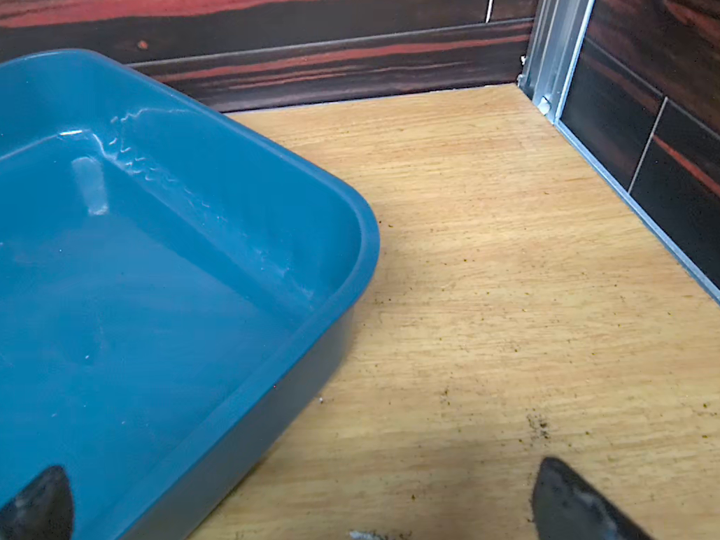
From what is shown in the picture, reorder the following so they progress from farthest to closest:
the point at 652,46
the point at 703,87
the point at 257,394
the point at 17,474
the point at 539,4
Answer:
the point at 539,4, the point at 652,46, the point at 703,87, the point at 17,474, the point at 257,394

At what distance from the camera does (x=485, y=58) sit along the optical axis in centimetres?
45.4

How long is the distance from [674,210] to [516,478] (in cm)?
24.7

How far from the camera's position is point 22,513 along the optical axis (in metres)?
0.076

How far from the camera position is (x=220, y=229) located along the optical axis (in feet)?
0.912

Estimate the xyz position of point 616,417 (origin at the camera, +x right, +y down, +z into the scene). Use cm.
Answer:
(10.7, 5.7, 22.8)

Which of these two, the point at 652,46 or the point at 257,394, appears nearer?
the point at 257,394

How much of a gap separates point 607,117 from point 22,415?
447mm

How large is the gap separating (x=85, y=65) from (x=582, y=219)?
0.357 metres

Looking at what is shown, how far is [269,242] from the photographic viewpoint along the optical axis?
258mm

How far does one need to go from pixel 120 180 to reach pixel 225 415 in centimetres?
24.1

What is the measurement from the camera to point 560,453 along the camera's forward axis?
0.216 meters

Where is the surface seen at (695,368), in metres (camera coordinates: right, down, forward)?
(0.150, 0.040, 0.246)

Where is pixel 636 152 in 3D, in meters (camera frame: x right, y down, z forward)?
(0.205, -0.086, 0.386)

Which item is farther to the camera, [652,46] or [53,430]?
[652,46]

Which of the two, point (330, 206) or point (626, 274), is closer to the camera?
point (330, 206)

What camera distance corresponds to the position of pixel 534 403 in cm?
23.0

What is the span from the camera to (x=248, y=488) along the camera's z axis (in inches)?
7.74

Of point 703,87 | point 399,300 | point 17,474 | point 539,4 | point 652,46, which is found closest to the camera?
point 17,474

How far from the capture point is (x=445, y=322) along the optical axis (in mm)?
258

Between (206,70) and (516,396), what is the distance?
354mm

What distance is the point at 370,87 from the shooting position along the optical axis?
451 mm

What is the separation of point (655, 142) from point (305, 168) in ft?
0.931
